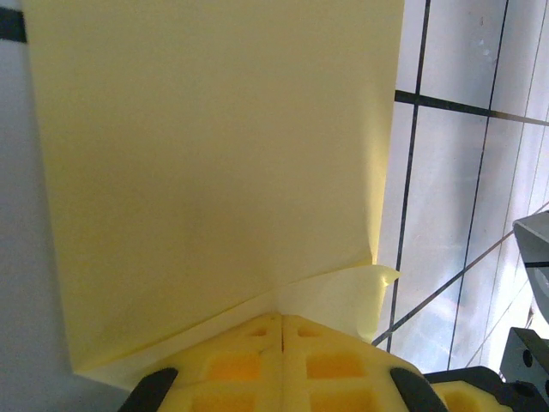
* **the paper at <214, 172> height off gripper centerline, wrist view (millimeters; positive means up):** 47
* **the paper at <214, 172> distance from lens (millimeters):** 72
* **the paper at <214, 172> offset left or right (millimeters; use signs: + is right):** -14
